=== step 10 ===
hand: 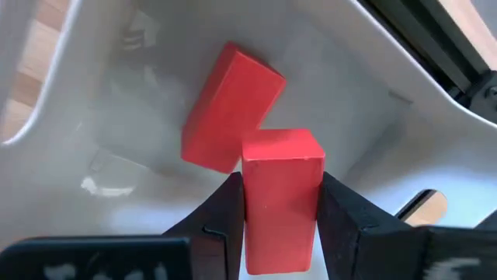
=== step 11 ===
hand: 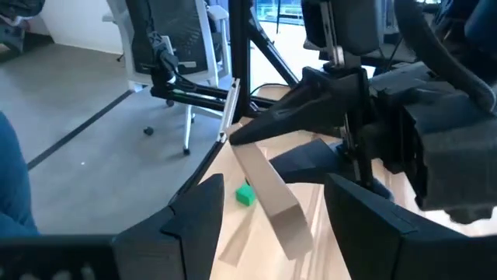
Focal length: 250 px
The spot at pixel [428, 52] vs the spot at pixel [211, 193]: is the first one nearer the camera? no
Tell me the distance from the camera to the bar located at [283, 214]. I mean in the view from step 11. It's roughly 12.0 cm from the lens.
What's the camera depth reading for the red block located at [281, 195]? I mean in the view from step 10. 8.9 cm or so.
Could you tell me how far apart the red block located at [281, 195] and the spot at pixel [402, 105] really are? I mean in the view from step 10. Estimated: 13.4 cm.
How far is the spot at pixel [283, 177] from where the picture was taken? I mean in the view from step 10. It's about 8.7 cm away.
